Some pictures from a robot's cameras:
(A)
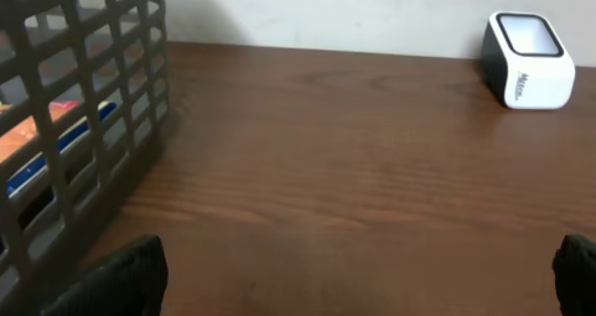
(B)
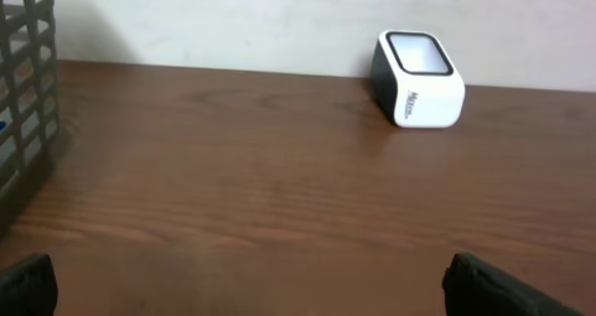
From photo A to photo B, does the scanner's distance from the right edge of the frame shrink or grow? Grow
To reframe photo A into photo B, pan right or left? Right
